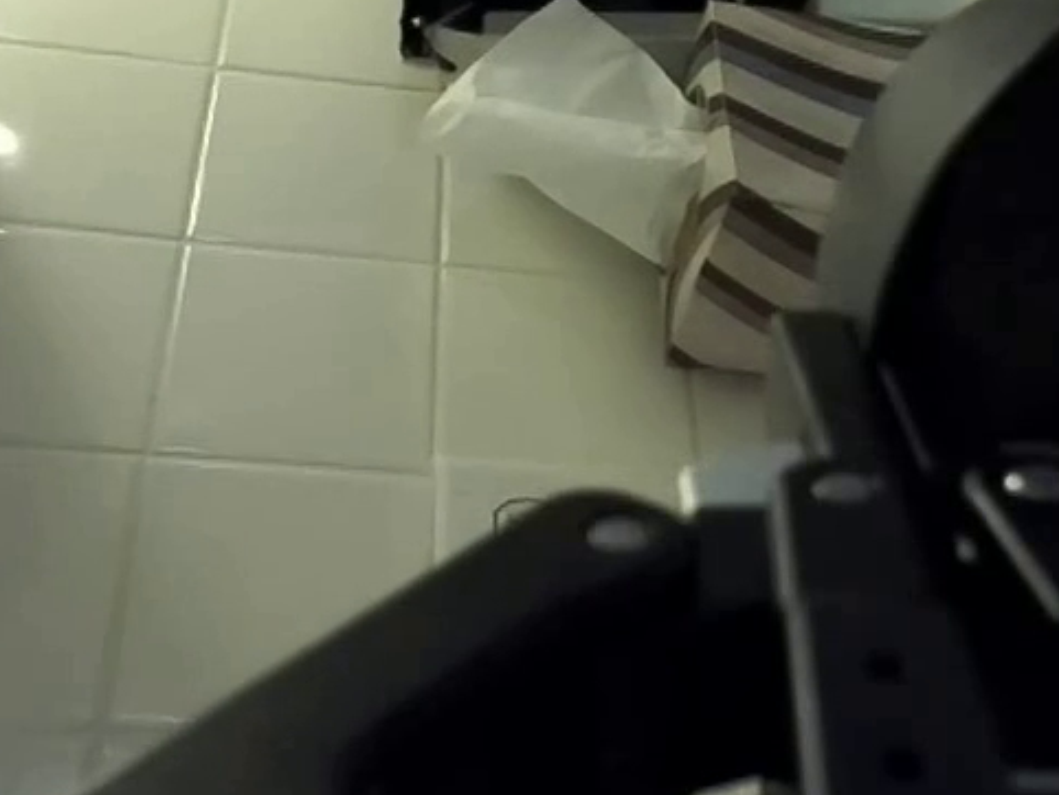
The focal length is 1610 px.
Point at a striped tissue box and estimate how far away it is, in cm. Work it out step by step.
Pixel: (789, 73)
Edge pixels: (673, 358), (816, 18)
Apparent size = √((816 − 673)² + (358 − 18)²) = 369 px
Physical size ≈ 15.4 cm
Depth = focal length × physical size ÷ apparent size = 1610 × 15.4 ÷ 369 = 67.2 cm
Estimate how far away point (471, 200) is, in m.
0.734
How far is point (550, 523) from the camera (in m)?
0.121
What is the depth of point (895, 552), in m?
0.116
